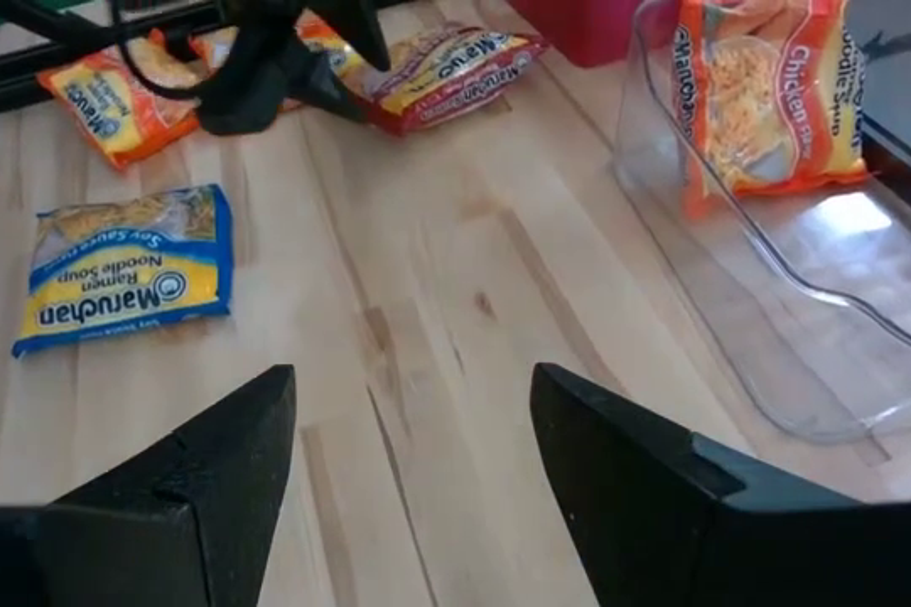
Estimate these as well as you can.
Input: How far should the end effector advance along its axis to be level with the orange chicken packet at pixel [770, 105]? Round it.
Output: 25cm.
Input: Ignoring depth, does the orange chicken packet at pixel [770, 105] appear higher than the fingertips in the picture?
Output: Yes.
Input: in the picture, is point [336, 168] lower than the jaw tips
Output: No.
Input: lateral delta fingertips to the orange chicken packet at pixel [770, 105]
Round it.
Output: 23cm to the right.
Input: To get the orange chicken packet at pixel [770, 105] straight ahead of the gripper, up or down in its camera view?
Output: Up.
